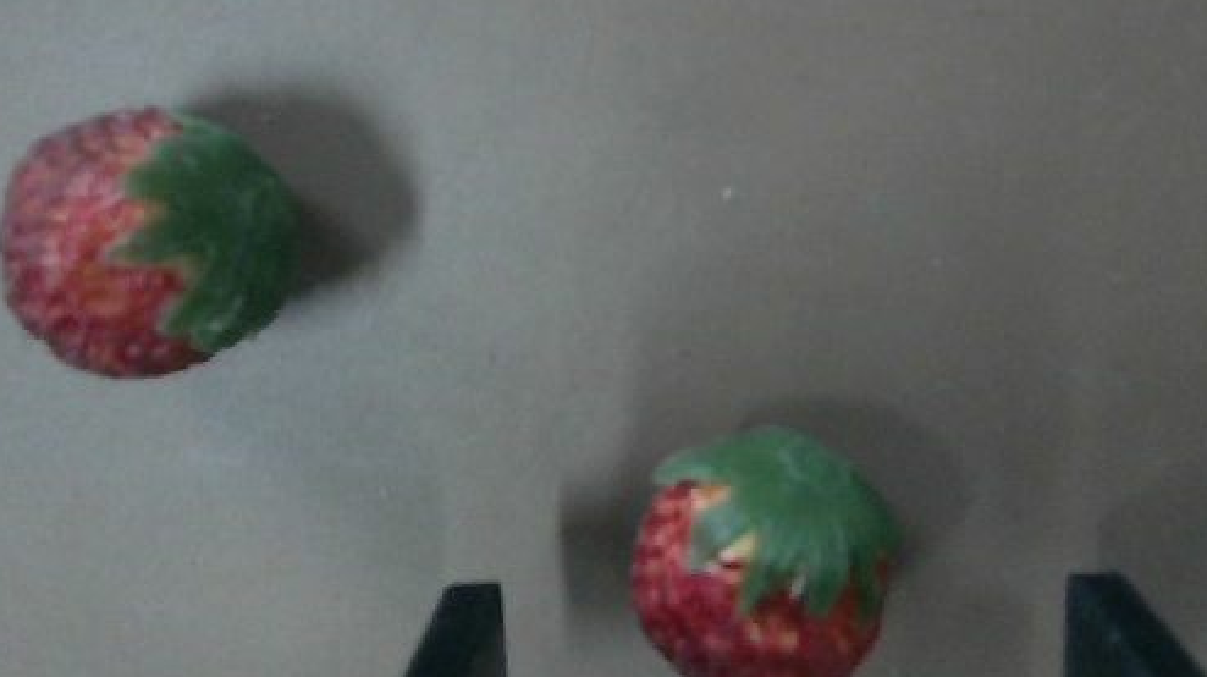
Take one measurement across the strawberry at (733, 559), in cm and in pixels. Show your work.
True size ≈ 2.9 cm
Endpoints: (640, 534), (882, 600)
Size in pixels = √((882 - 640)² + (600 - 534)²) = 251 px
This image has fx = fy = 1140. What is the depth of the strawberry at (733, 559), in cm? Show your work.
Distance from the camera = focal length × true size / size in pixels = 1140 × 2.9 / 251 = 13.2 cm
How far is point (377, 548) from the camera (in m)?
0.16
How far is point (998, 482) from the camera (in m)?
0.15
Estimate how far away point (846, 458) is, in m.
0.15
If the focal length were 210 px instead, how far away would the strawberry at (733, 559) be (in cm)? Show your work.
Distance from the camera = focal length × true size / size in pixels = 210 × 2.9 / 251 = 2.4 cm
